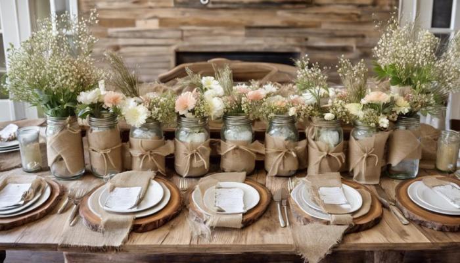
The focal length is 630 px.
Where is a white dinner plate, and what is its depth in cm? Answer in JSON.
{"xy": [137, 214], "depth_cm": 179.8}
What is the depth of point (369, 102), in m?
1.982
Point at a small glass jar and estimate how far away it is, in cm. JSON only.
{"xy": [406, 164], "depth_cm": 207.9}
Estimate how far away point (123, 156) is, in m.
2.117
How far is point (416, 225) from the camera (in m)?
1.803
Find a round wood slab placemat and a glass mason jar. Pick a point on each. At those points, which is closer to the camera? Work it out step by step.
Round wood slab placemat: pixel (141, 221), depth ~ 177.7 cm
Glass mason jar: pixel (71, 141), depth ~ 204.7 cm
Comparison: 177.7 < 204.7
Closer to the camera: round wood slab placemat
